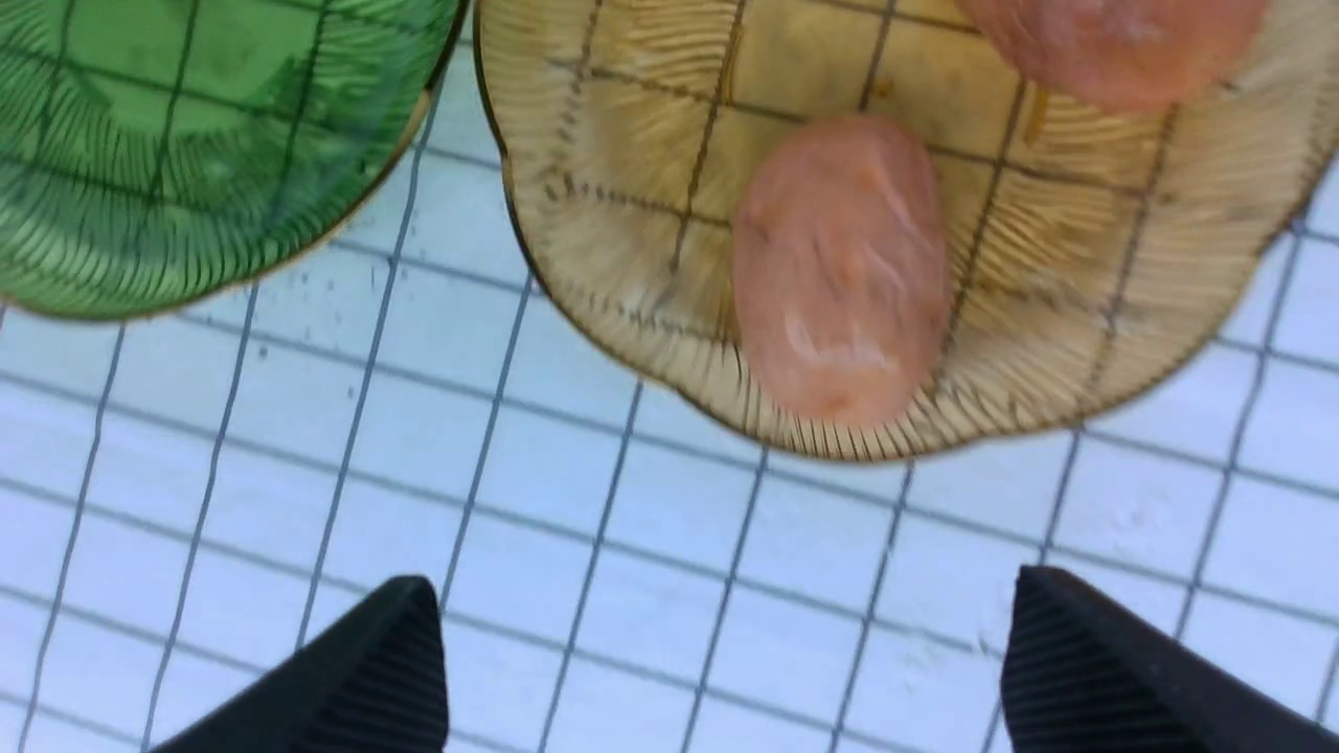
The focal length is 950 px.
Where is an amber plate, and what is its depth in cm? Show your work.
Pixel: (1117, 215)
Endpoints: (517, 230), (1279, 230)
Size in the image = 1279 - 517 = 762 px
Real size ≈ 22.9 cm
Depth = focal length · real size / size in the image = 950 · 22.9 / 762 = 28.5 cm
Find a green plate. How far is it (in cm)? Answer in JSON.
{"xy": [211, 118], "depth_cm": 35.5}
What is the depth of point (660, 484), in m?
0.337
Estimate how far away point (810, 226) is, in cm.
26.8
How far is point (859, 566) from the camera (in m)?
0.329
